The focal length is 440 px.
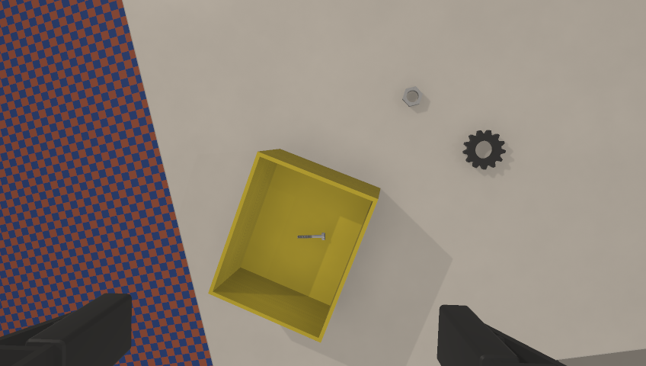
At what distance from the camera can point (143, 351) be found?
47.14 inches

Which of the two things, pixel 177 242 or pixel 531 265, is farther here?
pixel 177 242

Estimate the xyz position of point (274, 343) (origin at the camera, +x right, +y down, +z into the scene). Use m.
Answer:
(-0.050, 0.165, 0.451)

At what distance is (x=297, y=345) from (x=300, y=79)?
0.267 meters

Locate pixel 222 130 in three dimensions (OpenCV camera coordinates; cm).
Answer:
(-10.0, -5.2, 43.6)

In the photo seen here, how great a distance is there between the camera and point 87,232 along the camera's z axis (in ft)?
3.888

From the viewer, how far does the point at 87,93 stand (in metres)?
1.141

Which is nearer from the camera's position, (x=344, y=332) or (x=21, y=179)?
(x=344, y=332)

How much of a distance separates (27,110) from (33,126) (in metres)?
0.046

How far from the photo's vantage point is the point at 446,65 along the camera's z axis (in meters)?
0.397

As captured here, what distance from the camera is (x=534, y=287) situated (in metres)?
0.406

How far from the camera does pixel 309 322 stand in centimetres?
38.6

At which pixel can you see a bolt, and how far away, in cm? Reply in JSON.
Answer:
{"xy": [314, 236], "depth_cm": 42.4}

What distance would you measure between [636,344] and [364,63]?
35.6 centimetres

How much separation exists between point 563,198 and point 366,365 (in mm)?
245

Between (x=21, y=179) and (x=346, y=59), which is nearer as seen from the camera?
(x=346, y=59)

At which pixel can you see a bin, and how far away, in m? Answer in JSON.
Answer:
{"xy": [274, 248], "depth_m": 0.437}

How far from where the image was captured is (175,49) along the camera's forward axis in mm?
434

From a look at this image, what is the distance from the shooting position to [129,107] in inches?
44.40

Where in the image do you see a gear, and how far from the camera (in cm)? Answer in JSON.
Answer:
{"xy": [494, 151], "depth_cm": 38.8}

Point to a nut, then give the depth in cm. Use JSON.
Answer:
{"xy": [417, 91], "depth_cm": 39.5}
